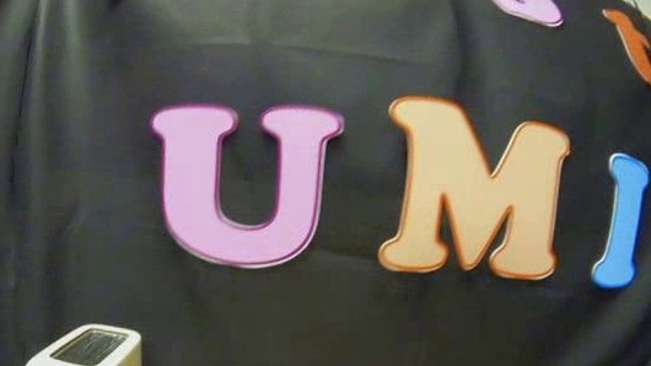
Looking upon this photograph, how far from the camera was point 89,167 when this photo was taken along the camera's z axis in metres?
0.60

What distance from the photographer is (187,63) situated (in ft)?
2.12

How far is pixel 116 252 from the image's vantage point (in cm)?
58.5

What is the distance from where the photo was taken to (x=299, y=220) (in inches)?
24.39

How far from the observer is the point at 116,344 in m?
0.49

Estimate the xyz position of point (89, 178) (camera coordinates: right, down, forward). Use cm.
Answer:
(-40.4, -2.6, 59.8)

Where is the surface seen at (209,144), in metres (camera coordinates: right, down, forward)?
(-0.182, -0.075, 0.618)

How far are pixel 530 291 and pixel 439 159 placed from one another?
316 mm

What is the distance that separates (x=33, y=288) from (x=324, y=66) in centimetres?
71.1

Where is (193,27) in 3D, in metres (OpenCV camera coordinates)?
(-0.211, -0.341, 0.659)

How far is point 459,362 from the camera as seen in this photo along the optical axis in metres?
0.62

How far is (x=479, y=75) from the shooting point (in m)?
0.68

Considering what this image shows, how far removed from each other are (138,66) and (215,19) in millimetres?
176

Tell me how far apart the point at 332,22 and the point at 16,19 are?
2.331 ft

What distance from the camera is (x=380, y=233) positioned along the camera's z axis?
0.62 m

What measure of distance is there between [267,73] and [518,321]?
0.66m

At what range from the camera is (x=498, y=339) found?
2.062ft

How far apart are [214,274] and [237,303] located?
67 millimetres
